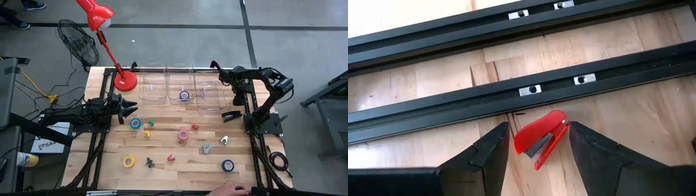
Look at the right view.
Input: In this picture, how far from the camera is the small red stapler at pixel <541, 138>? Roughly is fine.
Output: Estimated at 11 cm.
